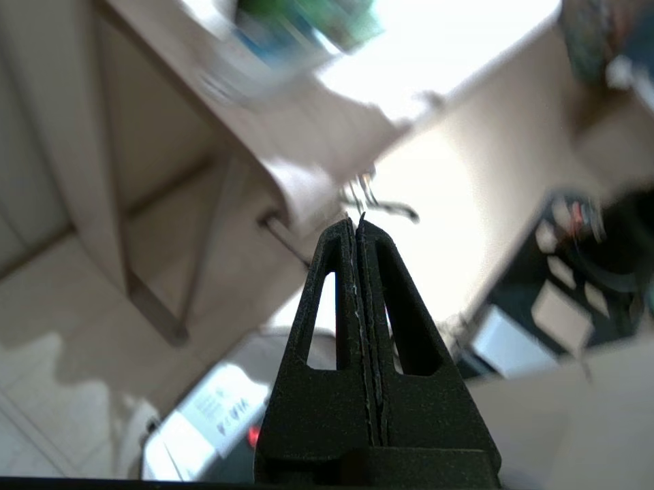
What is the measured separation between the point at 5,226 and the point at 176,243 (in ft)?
1.13

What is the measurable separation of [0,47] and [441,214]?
1.18 metres

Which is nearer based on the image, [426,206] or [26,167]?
[26,167]

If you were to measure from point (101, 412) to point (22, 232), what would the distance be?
402mm

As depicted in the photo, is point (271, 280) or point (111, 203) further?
point (271, 280)

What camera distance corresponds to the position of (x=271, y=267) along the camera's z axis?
1.11m

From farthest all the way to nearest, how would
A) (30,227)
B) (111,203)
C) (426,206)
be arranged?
(426,206)
(30,227)
(111,203)

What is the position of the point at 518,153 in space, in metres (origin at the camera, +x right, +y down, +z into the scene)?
(0.705, -0.340, 1.652)

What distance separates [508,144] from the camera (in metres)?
1.65

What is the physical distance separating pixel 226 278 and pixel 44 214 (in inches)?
15.98

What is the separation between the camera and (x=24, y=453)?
83.7 cm

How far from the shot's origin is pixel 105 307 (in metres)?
0.94

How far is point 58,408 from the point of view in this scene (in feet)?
2.79

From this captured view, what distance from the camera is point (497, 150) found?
1606 millimetres

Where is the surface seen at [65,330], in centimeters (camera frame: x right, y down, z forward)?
(-56.0, 18.3, 89.1)

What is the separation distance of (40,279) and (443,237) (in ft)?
3.55

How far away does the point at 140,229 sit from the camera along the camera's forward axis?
995 millimetres

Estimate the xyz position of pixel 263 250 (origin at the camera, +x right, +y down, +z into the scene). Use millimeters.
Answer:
(-169, 16, 1114)

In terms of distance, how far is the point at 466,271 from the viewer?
1.36 m

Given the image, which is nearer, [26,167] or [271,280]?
[26,167]

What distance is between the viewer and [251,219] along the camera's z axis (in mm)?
1123

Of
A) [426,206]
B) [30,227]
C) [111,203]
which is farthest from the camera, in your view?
[426,206]

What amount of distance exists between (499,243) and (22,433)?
139.8cm
